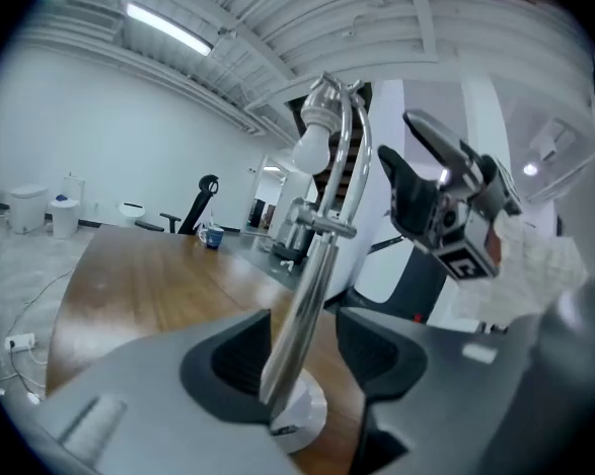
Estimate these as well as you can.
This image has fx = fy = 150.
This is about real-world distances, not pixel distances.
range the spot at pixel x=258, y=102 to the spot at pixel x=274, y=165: 1.71 metres
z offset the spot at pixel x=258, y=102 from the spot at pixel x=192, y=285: 1.46 metres
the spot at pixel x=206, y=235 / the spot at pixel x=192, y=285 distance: 0.37 metres
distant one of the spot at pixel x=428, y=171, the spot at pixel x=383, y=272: the spot at pixel x=428, y=171
